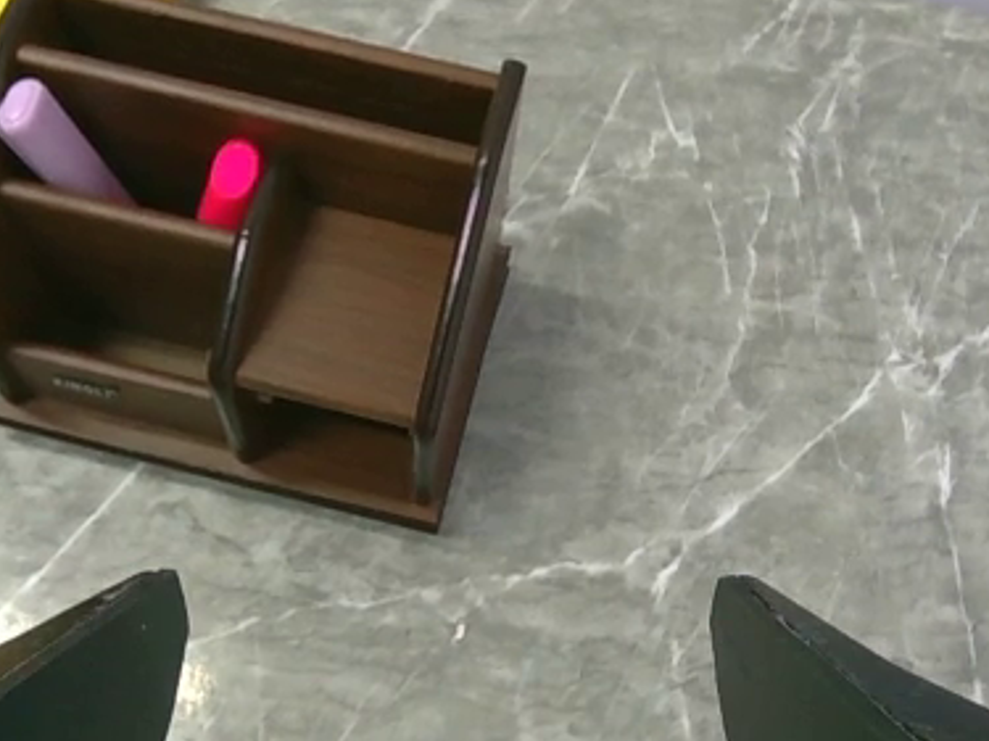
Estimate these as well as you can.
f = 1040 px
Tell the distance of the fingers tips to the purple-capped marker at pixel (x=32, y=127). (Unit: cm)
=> 29.4 cm
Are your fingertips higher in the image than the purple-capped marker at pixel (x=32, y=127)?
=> no
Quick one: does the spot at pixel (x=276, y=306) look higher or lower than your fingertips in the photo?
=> higher
